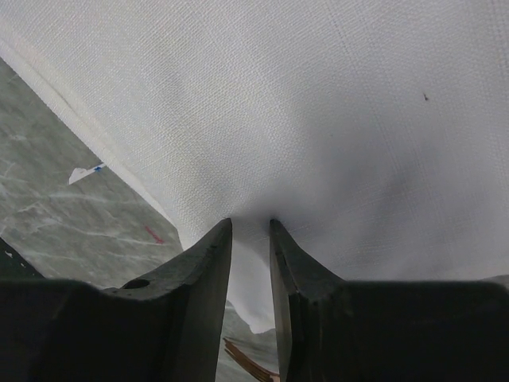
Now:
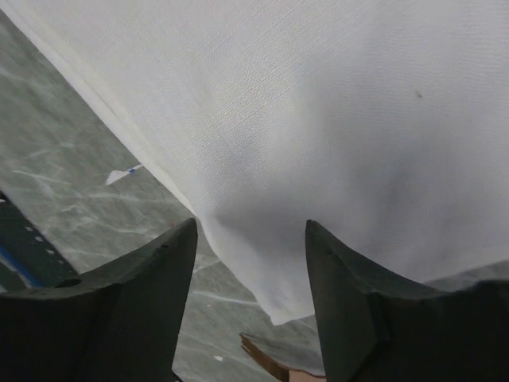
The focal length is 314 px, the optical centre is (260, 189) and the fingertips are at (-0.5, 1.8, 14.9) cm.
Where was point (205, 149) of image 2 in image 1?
[178, 149]
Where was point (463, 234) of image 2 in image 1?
[463, 248]
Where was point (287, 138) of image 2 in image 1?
[271, 139]
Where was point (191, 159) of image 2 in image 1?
[162, 161]
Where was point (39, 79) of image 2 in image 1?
out of view
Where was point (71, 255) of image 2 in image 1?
[34, 258]
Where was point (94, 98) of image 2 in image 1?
[43, 85]
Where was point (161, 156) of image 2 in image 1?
[127, 156]
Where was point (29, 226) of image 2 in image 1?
out of view
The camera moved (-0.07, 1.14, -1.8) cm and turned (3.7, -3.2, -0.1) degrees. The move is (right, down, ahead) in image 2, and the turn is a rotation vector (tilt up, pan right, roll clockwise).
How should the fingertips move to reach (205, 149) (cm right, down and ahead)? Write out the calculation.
Match in image 1: (178, 149)
Lens distortion: small
Corrected for the turn = (178, 149) rotated by (-3.7, 3.2, 0.1) degrees = (197, 170)
Disparity in y = 170 - 149 = 21 px
Pixels from centre = 170 - 189 = -19 px
Depth = (focal length * move down - pixels from centre * move ahead) / disparity = (314 * 1.14 - (-19) * (-1.8)) / 21 = (357.96 - 34.2) / 21 = 323.76 / 21 = 15.4 cm
Right of the camera = (x - centre x) * depth / focal length = (205 - 260) * 15.4 / 314 = -2.7 cm
Down from the camera = (y - centre y) * depth / focal length = (149 - 189) * 15.4 / 314 = -2.0 cm
Offset = (right, down, depth) - fingertips = (-2.7, -2.0, 15.4) - (-0.5, 1.8, 14.9) = (-2.2, -3.8, 0.5) cm
Between the fingers? no
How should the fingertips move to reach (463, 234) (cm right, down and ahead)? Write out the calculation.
Match in image 1: (463, 248)
Lens distortion: small
Corrected for the turn = (463, 248) rotated by (-3.7, 3.2, 0.1) degrees = (492, 272)
Disparity in y = 272 - 234 = 38 px
Pixels from centre = 272 - 189 = 83 px
Depth = (focal length * move down - pixels from centre * move ahead) / disparity = (314 * 1.14 - 83 * (-1.8)) / 38 = (357.96 - (-149.4)) / 38 = 507.36 / 38 = 13.4 cm
Right of the camera = (x - centre x) * depth / focal length = (463 - 260) * 13.4 / 314 = 8.7 cm
Down from the camera = (y - centre y) * depth / focal length = (234 - 189) * 13.4 / 314 = 1.9 cm
Offset = (right, down, depth) - fingertips = (8.7, 1.9, 13.4) - (-0.5, 1.8, 14.9) = (9.2, 0.1, -1.5) cm
Between the fingers? no
